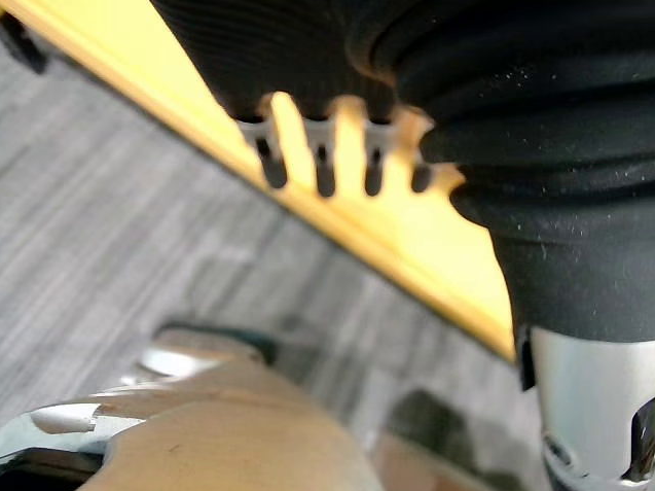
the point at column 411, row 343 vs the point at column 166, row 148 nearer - the point at column 166, row 148
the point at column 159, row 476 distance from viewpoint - 81 millimeters
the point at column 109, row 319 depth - 455 millimeters
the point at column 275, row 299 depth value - 534 millimeters
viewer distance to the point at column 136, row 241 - 484 millimeters
